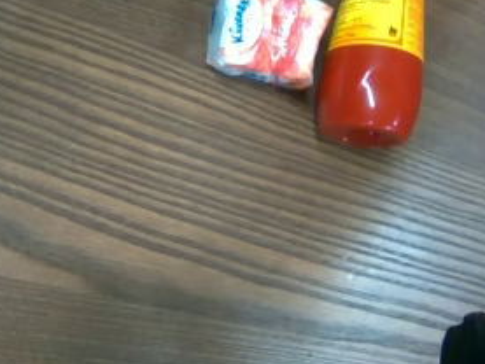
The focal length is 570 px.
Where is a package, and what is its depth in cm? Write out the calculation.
Position in the image: (272, 18)
Edges: (212, 17), (316, 47)
Size in pixels = sqrt((316 - 212)^2 + (47 - 17)^2) = 108 px
Actual size ≈ 6.6 cm
Depth = focal length * actual size / size in pixels = 570 * 6.6 / 108 = 34.8 cm
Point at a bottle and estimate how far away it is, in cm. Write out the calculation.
Position in the image: (368, 98)
Edges: (342, 2), (423, 21)
Size in pixels = sqrt((423 - 342)^2 + (21 - 2)^2) = 83 px
Actual size ≈ 4.9 cm
Depth = focal length * actual size / size in pixels = 570 * 4.9 / 83 = 33.7 cm
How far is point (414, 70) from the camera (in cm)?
33.5
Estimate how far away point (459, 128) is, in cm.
41.8
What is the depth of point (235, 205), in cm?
36.1
